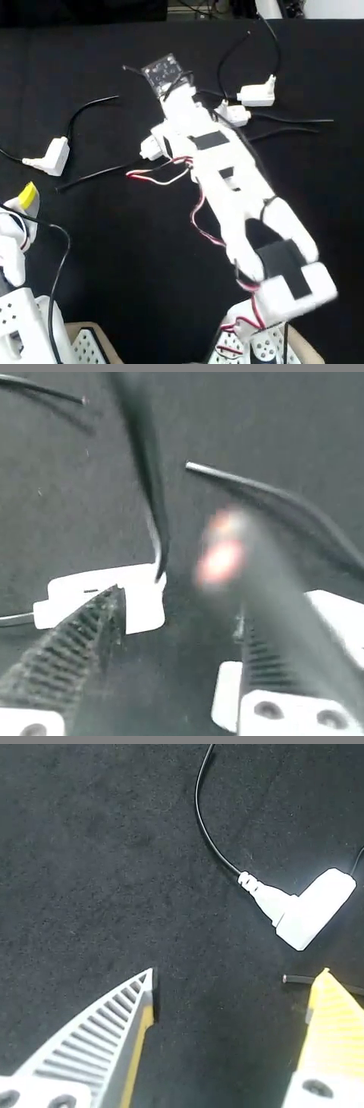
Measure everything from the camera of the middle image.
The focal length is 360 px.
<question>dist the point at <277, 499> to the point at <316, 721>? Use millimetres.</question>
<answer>150 millimetres</answer>
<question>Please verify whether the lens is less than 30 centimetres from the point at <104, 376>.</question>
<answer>yep</answer>
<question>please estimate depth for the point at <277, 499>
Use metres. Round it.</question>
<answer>0.21 metres</answer>
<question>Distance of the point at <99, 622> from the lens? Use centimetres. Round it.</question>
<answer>10 centimetres</answer>
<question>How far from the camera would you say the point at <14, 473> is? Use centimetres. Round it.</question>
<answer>18 centimetres</answer>
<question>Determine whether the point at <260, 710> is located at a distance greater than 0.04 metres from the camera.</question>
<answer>yep</answer>
